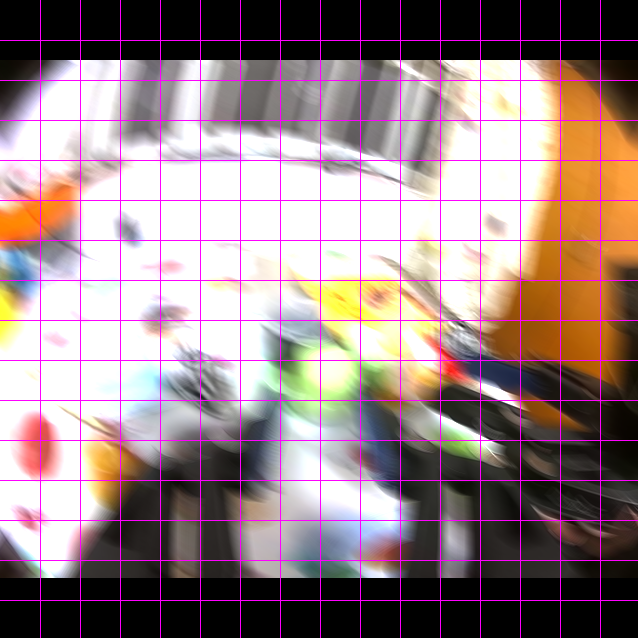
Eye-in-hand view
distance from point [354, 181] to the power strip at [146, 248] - 546 millimeters
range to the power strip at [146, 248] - 410 millimeters
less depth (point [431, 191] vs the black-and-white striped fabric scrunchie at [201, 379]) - the black-and-white striped fabric scrunchie at [201, 379]
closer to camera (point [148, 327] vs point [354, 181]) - point [148, 327]
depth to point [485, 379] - 135 millimeters
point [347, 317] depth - 366 millimeters
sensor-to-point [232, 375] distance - 253 millimeters
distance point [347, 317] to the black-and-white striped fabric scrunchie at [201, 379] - 228 millimeters
